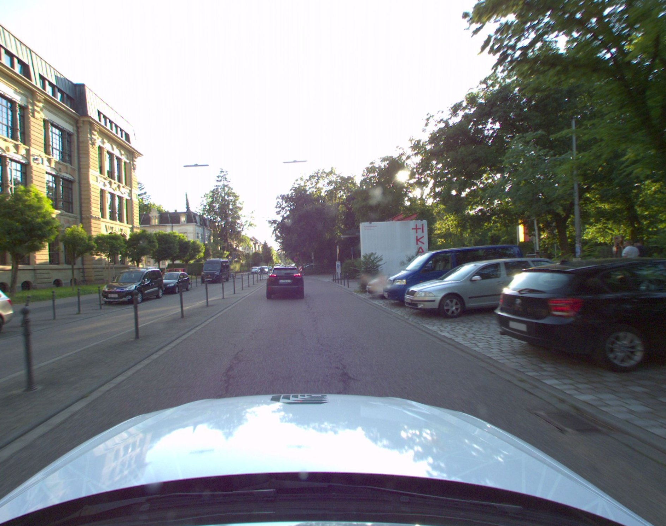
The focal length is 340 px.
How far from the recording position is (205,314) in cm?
1033

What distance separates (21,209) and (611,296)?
74.6ft

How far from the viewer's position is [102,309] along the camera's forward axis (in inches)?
556

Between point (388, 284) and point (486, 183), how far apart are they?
20613 millimetres

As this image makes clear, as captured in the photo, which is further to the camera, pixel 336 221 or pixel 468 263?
pixel 336 221

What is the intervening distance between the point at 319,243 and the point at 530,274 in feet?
185

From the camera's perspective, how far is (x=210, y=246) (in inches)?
2552

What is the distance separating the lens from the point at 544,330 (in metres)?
5.11

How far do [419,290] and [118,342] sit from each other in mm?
7572

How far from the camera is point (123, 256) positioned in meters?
31.7

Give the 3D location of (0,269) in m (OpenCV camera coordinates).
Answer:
(-23.54, 0.42, 21.70)

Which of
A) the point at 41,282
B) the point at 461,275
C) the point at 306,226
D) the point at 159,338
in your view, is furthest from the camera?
the point at 306,226

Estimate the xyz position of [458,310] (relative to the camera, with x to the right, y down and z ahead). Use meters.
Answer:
(3.29, 1.27, 9.68)

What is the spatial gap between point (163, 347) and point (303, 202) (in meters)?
45.4

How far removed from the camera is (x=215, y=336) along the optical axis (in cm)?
718

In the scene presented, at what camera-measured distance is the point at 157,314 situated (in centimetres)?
1154

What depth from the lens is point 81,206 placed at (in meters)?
31.1

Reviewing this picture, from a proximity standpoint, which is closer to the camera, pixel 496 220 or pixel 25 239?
pixel 25 239

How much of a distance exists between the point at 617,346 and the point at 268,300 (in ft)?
39.1

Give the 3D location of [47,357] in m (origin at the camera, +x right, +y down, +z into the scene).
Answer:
(-5.28, 1.73, 5.76)

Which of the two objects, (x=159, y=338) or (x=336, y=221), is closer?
(x=159, y=338)

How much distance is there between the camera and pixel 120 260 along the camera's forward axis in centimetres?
3807

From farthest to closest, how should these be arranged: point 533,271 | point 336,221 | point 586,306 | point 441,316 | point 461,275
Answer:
point 336,221 > point 461,275 > point 441,316 > point 533,271 > point 586,306
